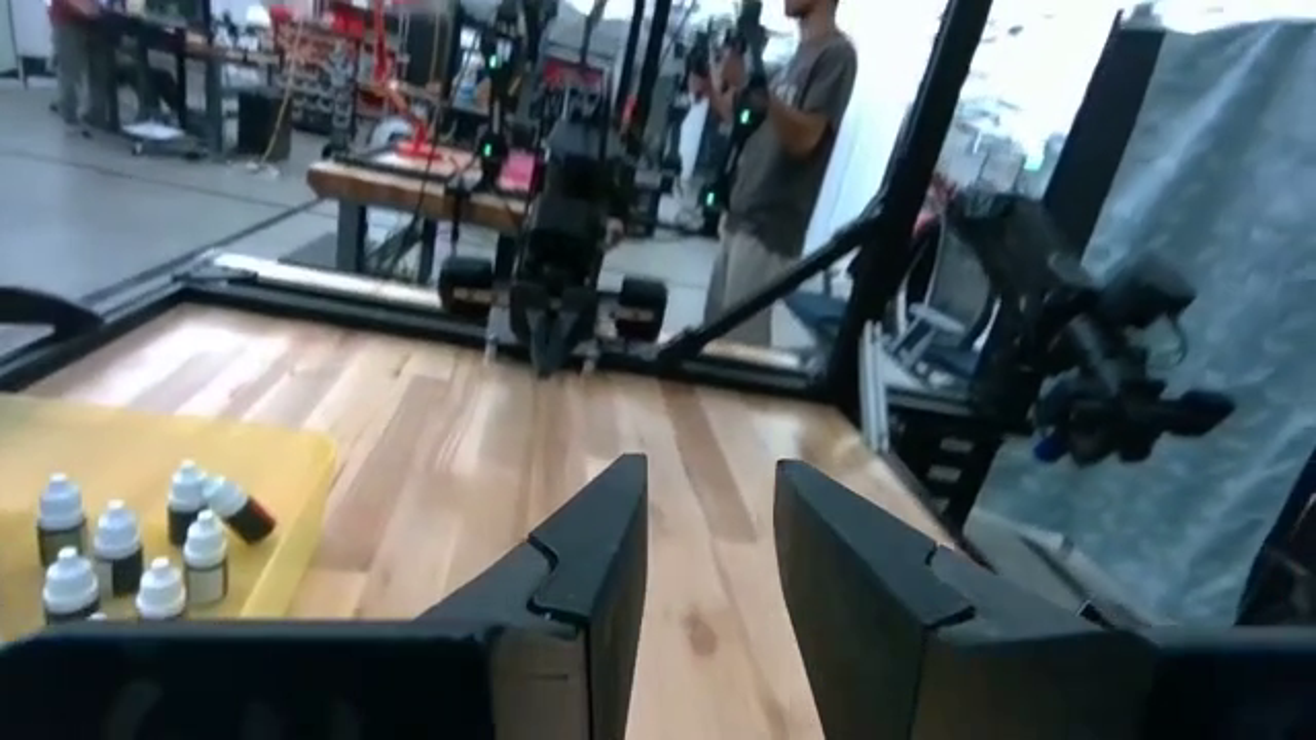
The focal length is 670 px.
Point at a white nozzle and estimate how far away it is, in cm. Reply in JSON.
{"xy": [70, 593], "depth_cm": 28.2}
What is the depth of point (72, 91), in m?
3.666
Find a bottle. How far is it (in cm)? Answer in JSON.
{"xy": [208, 545], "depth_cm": 32.0}
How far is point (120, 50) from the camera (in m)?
3.635
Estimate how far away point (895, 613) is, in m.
0.062
